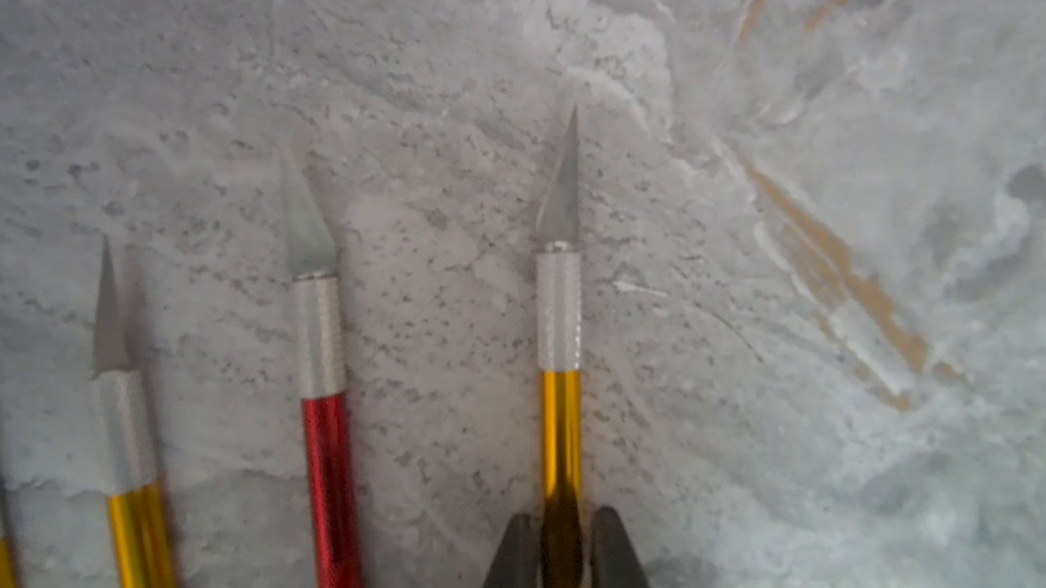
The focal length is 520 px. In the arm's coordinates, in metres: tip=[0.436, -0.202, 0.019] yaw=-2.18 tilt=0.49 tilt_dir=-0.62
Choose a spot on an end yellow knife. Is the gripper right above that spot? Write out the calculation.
End yellow knife: pixel (562, 421)
Where the gripper would land: (564, 531)
Gap right in the picture ≈ 0.000 m
Gap up in the picture ≈ 0.019 m
Picture right, in the arm's axes = (cos(yaw), sin(yaw)) = (cos(-2.18), sin(-2.18)) = (-0.572, -0.820)
Picture up, in the arm's axes = (-sin(yaw), cos(yaw)) = (0.820, -0.572)
Move = gap right × picture right + gap up × picture up = 0.000 × (-0.572, -0.820) + 0.019 × (0.820, -0.572) = (0.016, -0.011) m
Target = tip + move = (0.436, -0.202) + (0.016, -0.011) = (0.452, -0.213) m
Length of the move = √(0.016² + (-0.011)²) = 0.019 m
Lined up (within 0.02 m)? 0.019 < 0.02, so yes
